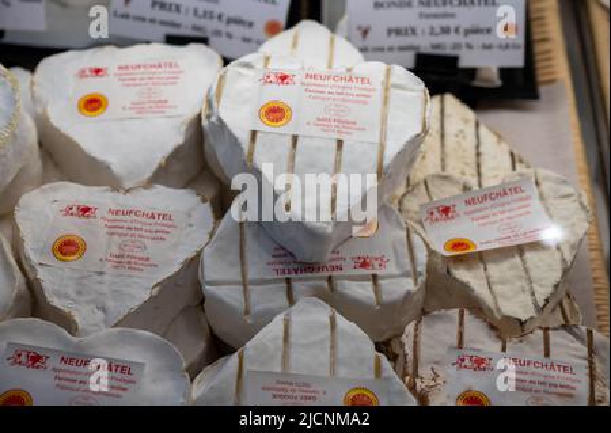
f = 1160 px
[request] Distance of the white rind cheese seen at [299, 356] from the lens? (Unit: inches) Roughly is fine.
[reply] Its depth is about 19 inches.
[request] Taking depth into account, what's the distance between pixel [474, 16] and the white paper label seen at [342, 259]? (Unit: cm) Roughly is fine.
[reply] They're about 18 centimeters apart.
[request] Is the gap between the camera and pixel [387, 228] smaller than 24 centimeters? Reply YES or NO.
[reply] NO
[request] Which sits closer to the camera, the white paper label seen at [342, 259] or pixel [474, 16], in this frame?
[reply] The white paper label seen at [342, 259] is nearer the lens.
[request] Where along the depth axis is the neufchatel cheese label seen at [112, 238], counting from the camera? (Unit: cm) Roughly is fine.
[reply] The camera is 54 centimeters from the neufchatel cheese label seen at [112, 238].
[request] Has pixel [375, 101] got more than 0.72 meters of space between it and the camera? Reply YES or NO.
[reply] NO
